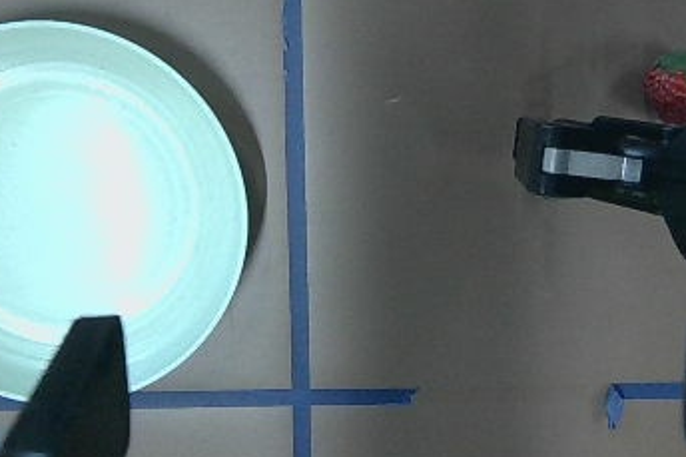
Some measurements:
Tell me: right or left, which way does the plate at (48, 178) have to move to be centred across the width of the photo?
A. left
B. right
B
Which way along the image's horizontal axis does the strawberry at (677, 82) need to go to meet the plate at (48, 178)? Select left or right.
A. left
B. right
A
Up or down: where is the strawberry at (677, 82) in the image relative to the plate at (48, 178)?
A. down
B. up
B
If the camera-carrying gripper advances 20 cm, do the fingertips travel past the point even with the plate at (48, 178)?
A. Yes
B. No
B
